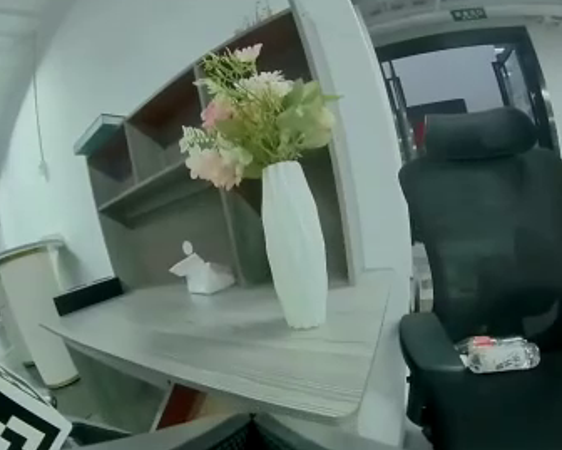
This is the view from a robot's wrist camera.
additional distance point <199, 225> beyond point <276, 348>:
51 centimeters
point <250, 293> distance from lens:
52 centimeters
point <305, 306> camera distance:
31 centimeters
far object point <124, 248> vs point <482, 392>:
Point <124, 248>
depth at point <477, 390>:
40 centimeters
